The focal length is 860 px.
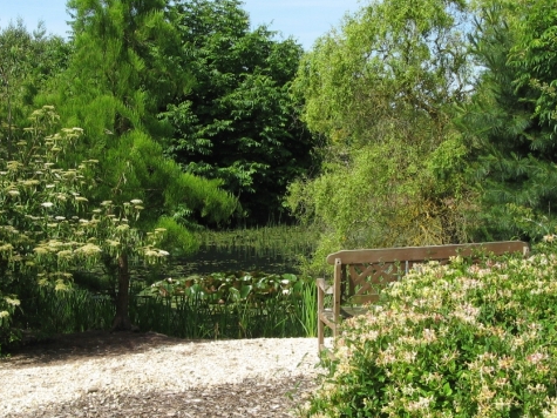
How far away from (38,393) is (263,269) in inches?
426

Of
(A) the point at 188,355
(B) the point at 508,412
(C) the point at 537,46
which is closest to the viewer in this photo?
(B) the point at 508,412

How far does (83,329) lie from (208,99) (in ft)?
61.6

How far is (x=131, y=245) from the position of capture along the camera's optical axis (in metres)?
7.59

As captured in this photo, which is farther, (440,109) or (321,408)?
(440,109)

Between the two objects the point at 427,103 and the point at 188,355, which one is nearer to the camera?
the point at 188,355

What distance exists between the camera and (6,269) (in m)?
6.88

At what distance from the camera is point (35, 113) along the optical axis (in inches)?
305

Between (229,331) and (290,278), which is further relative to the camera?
(290,278)

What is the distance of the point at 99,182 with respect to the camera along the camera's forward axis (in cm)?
825

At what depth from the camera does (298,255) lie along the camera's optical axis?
17.3 meters

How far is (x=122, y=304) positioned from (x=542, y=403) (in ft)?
19.2

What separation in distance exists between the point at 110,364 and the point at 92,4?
4047 mm

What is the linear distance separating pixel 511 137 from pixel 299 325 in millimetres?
3979

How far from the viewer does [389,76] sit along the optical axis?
14.2 meters

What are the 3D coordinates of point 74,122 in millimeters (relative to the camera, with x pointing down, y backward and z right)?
(-837, -8258, -1980)

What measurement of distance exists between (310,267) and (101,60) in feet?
21.2

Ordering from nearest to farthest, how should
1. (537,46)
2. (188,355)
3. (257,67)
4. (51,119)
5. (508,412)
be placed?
(508,412)
(188,355)
(51,119)
(537,46)
(257,67)

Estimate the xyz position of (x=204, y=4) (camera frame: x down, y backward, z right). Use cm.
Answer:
(-699, -2906, -252)

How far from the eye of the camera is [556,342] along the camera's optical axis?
389 centimetres

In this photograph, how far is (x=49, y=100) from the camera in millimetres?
8586

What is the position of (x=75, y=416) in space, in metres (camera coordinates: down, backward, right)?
(1.17, -4.83, -1.15)

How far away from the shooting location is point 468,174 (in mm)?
11901
